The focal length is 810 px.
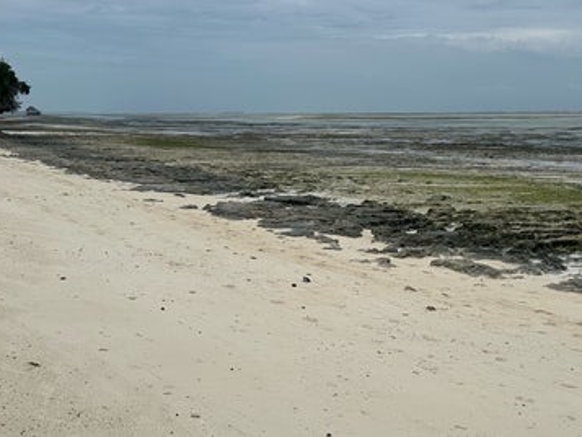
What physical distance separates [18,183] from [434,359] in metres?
15.6

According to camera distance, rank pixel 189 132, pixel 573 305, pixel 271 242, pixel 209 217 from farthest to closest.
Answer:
1. pixel 189 132
2. pixel 209 217
3. pixel 271 242
4. pixel 573 305

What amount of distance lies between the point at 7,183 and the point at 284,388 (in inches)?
614

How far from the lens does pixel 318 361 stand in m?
6.28

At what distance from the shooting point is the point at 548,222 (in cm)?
1502

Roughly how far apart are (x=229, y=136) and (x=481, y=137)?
19.9 meters

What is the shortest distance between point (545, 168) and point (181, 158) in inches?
591

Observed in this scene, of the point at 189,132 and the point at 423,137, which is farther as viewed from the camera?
the point at 189,132

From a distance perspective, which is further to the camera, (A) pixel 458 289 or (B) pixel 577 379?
(A) pixel 458 289

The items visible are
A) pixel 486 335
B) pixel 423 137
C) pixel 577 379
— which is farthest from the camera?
pixel 423 137

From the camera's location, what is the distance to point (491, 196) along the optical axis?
1979cm

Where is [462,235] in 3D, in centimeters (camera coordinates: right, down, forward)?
(290, 29, 1355)

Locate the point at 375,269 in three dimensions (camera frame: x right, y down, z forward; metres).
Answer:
(1.14, 0.69, 10.83)

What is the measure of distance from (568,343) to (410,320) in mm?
1525

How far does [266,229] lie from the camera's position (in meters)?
14.6

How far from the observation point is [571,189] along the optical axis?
21.1 metres

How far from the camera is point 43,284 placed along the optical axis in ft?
28.0

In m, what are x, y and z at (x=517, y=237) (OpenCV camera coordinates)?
(3.80, 0.32, 13.31)

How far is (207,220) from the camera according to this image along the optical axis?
49.9ft

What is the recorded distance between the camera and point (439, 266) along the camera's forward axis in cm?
1123

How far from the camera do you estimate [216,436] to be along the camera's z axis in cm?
476

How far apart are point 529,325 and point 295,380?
10.0 ft

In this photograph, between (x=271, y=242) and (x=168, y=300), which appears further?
(x=271, y=242)
